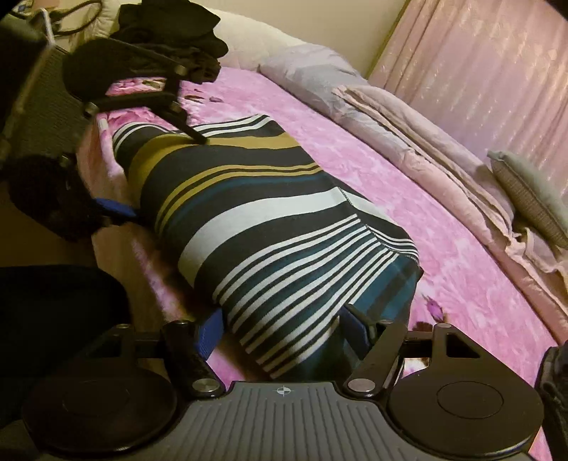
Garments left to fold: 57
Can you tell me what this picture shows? A striped piece of fabric hangs over the edge of a bed with a pink floral cover, with black gripper parts in front and bedding and a pink curtain behind.
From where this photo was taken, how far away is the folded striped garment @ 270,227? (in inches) 6 inches
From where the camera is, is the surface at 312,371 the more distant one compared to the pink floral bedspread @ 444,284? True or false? false
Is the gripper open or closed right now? It looks open.
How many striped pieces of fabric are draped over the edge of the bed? There is one striped piece of fabric draped there.
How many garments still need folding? There are 57 garments left to fold.
